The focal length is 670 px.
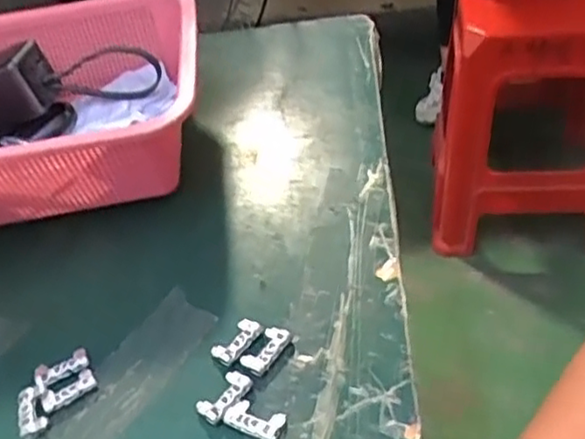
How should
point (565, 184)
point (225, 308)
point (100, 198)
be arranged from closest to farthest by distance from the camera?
point (225, 308), point (100, 198), point (565, 184)

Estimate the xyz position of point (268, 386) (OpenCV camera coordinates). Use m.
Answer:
(-0.013, 0.091, 0.368)

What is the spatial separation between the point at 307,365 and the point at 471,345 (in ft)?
2.950

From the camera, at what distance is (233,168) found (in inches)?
20.51

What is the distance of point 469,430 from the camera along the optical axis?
1176 mm

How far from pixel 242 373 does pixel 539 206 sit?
109.0 centimetres

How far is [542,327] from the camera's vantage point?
1.236 metres

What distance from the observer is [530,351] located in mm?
1194

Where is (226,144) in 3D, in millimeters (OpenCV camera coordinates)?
(-52, -60, 543)

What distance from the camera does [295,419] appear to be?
1.156 ft

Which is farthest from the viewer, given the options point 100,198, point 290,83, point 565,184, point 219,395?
point 565,184

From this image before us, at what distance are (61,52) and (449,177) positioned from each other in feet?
3.263

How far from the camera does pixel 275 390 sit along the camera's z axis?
366 mm

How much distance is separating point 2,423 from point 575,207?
3.857 ft

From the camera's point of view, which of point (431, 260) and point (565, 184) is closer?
point (565, 184)

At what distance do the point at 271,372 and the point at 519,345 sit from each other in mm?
936

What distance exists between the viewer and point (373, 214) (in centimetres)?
45.8

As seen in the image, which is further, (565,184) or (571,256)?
(571,256)

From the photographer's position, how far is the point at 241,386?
1.201 ft

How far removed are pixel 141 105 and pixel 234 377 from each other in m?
0.267

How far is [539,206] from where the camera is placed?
1325 millimetres

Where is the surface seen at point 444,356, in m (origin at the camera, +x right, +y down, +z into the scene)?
(0.273, 0.246, 1.202)

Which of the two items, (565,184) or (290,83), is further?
(565,184)
